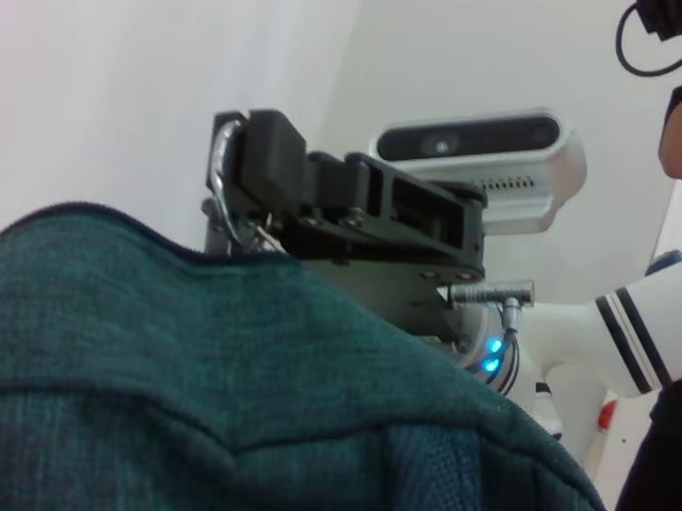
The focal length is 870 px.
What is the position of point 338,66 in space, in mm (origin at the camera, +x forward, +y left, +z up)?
(1558, 3, 335)

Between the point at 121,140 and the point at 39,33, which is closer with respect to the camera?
the point at 39,33

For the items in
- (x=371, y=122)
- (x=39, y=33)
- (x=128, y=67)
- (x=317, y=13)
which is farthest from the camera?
(x=371, y=122)

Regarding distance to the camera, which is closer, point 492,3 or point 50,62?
point 50,62

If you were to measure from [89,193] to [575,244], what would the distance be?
97.8 cm

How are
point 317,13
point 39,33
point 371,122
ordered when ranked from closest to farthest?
point 39,33 → point 317,13 → point 371,122

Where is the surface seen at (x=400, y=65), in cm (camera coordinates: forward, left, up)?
(156.5, -10.6, 34.0)

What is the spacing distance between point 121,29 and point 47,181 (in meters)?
0.151

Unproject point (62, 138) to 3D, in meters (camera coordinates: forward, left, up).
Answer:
(0.742, 0.231, 0.097)

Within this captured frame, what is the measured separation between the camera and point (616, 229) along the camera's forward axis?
1545mm

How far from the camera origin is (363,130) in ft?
5.115

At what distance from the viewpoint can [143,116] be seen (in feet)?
2.870

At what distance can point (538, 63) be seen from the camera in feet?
5.108

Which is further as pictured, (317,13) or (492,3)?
(492,3)

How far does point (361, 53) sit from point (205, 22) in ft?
2.157

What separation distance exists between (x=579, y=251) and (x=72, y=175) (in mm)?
1014

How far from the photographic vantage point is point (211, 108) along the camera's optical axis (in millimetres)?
1035

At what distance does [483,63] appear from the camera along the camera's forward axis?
1.561 meters

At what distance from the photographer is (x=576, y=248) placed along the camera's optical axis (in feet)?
5.073

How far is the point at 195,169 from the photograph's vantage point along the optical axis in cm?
104.3

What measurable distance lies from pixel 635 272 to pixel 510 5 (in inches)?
20.69

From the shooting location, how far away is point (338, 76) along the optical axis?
61.60 inches

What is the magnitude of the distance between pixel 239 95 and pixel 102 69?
35.1 centimetres
